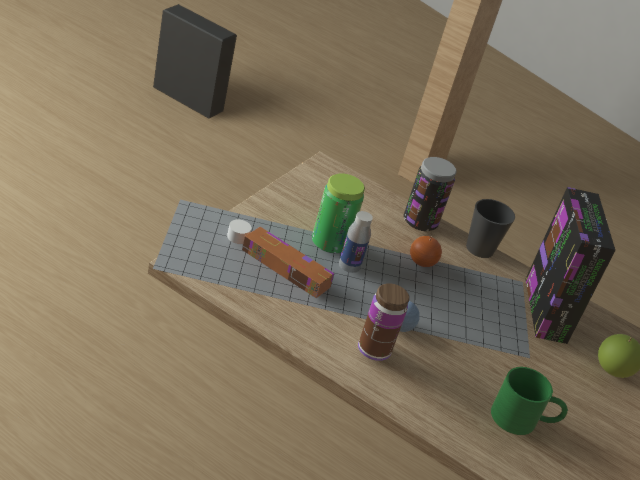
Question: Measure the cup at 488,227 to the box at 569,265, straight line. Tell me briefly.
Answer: A string stretched from the cup at 488,227 to the box at 569,265 would measure 24 centimetres.

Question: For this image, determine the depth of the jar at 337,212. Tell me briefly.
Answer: Seen from the camera, the jar at 337,212 lies at a depth of 181 centimetres.

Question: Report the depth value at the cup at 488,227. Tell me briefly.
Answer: The camera sees the cup at 488,227 at a depth of 191 centimetres.

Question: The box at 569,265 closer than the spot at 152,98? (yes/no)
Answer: Yes.

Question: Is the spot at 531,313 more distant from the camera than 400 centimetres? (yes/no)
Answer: No.

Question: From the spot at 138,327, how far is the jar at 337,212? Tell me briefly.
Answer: The distance of the spot at 138,327 from the jar at 337,212 is about 89 centimetres.

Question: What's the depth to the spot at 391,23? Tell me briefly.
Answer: From the viewpoint of this photo, the spot at 391,23 is 429 centimetres away.

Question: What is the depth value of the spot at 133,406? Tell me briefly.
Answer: From the lens, the spot at 133,406 is about 229 centimetres away.

